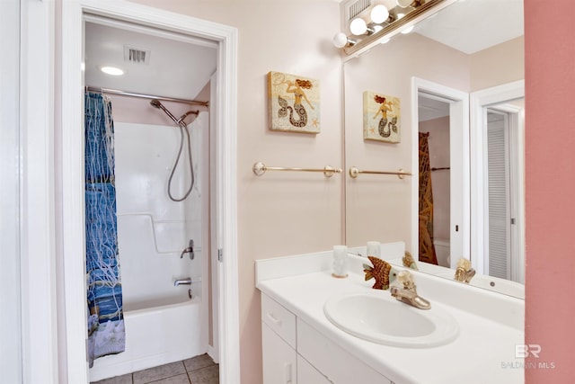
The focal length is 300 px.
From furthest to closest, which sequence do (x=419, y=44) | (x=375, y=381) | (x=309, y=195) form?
(x=309, y=195) > (x=419, y=44) > (x=375, y=381)

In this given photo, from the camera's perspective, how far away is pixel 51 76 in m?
1.14

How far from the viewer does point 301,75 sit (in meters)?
1.67

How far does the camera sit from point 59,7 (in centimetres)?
118

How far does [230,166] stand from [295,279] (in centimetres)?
67

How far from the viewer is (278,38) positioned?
161 cm

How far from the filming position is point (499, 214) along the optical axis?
1.08 meters

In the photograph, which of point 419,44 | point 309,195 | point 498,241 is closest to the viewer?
point 498,241

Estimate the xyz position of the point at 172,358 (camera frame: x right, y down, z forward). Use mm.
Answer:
(-840, 1219, 2195)

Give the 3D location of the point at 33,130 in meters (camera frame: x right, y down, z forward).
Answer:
(-0.91, -0.22, 1.07)

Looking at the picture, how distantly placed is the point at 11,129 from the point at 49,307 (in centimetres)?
65

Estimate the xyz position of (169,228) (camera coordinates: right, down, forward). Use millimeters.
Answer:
(-1173, 366, 2971)

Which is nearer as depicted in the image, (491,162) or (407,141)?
(491,162)

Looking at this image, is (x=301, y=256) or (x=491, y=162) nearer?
(x=491, y=162)

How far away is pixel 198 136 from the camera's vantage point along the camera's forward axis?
271 cm

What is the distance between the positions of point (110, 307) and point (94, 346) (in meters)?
0.25

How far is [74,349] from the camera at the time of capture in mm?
1212

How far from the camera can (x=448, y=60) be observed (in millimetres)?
1282

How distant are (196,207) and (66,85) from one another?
64.8 inches

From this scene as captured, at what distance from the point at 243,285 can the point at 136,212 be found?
183cm

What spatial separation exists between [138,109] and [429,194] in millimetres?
2692

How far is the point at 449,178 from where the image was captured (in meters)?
1.28

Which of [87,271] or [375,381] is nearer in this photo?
[375,381]
